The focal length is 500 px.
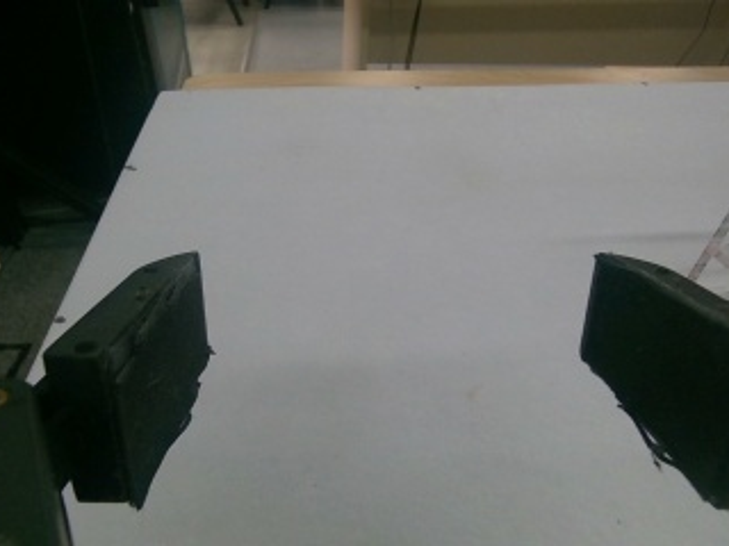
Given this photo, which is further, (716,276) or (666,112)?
(666,112)

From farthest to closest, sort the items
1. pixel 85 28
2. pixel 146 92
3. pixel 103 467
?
1. pixel 146 92
2. pixel 85 28
3. pixel 103 467

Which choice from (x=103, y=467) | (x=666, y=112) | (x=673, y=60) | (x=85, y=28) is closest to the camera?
(x=103, y=467)

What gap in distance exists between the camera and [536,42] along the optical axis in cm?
154.0

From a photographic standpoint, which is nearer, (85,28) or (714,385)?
(714,385)

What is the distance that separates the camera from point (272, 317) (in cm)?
19.7

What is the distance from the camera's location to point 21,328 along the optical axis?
1055 mm

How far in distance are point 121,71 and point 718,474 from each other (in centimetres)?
140.1

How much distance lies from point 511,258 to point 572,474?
4.21 inches

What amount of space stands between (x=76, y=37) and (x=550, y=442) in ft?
4.229

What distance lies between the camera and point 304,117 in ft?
1.145

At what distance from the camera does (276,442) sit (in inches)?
6.12

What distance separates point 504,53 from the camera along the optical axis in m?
1.556

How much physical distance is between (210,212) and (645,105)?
1.137ft

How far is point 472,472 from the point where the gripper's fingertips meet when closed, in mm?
77

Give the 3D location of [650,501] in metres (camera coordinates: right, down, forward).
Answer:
(0.084, 0.067, 0.148)

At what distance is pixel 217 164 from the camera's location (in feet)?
0.951

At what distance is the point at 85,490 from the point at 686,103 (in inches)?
18.83

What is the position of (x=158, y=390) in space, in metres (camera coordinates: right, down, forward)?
(-0.033, 0.019, 0.076)

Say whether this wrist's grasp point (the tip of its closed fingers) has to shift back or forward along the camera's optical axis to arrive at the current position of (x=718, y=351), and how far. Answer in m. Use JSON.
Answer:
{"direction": "back", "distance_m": 0.038}

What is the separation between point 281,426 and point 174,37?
5.507ft

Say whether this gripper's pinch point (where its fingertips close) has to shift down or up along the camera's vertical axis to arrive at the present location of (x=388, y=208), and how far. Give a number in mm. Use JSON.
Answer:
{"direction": "up", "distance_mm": 36}

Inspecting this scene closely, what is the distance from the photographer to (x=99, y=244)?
22.8 centimetres

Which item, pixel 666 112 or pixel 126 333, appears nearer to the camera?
pixel 126 333

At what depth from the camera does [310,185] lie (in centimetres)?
27.7

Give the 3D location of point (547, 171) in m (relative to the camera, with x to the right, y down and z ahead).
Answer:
(0.110, -0.061, 0.303)

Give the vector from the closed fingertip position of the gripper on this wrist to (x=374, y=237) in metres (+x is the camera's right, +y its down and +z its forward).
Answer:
(0.000, -0.019, 0.131)
